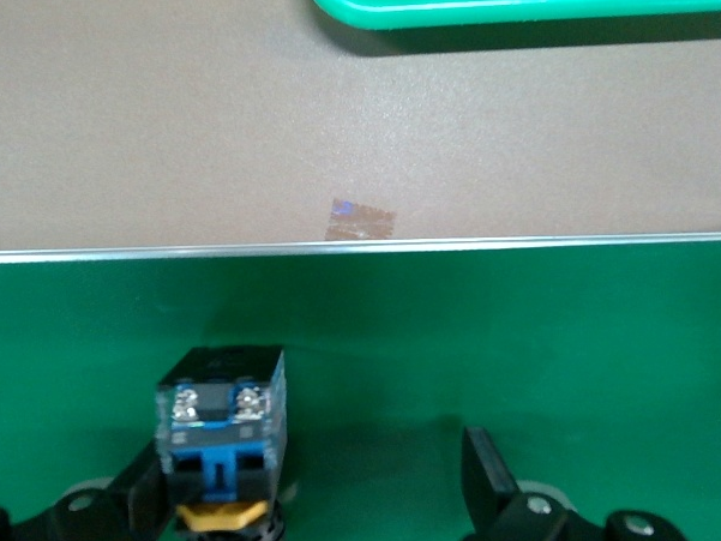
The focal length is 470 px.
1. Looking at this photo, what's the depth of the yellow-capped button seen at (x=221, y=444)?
It's roughly 11.9 cm from the lens.
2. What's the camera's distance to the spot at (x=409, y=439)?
I'd say 15.5 cm.
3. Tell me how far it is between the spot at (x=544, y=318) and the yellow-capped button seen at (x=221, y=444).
approx 10.4 cm
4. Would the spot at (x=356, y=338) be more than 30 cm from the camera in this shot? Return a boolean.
false
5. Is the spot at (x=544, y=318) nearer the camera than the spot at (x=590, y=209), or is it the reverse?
I'd say the spot at (x=544, y=318).
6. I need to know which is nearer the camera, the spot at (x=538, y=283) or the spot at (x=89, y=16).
The spot at (x=538, y=283) is the nearer one.
